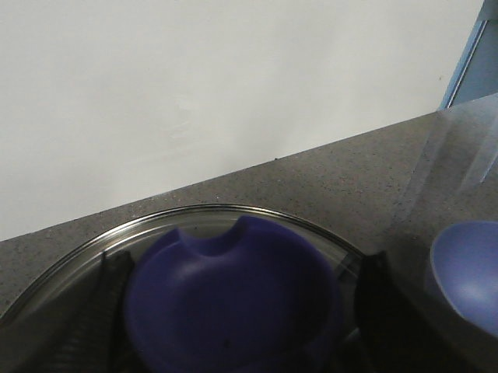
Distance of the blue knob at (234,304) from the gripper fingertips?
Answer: ~1.3 cm
